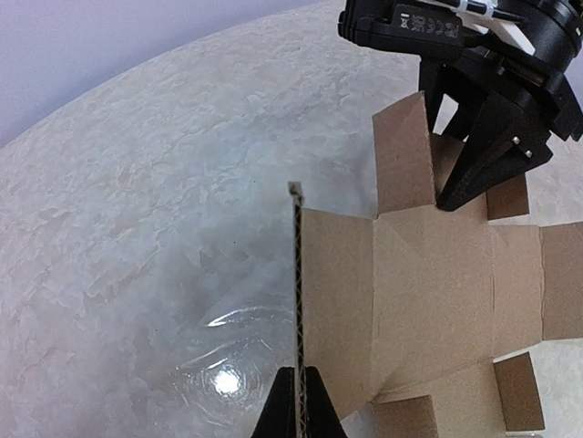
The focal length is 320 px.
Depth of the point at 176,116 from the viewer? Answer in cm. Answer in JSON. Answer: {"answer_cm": 33.8}
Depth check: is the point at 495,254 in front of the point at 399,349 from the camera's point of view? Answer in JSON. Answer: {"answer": false}
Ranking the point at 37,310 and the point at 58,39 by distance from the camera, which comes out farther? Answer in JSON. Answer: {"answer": "point at 58,39"}
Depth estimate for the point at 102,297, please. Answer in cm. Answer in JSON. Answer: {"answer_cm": 22.6}
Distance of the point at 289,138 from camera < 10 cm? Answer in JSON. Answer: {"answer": false}
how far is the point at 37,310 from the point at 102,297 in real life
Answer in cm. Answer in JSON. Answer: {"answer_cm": 7.4}
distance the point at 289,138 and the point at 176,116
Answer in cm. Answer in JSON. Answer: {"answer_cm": 13.6}
